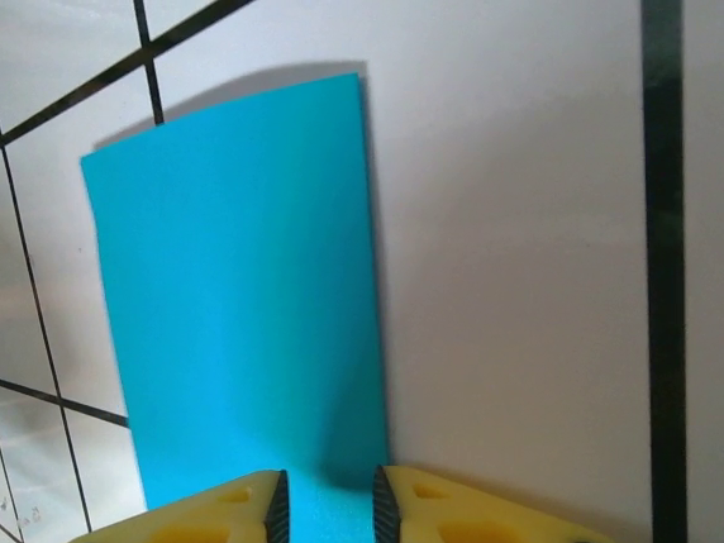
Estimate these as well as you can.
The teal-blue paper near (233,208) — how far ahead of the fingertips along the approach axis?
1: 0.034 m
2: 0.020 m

1

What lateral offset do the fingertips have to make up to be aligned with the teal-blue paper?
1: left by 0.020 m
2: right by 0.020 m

1

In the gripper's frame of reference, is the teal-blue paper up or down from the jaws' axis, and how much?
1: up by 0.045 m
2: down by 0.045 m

1

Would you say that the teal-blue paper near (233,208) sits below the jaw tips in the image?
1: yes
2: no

2

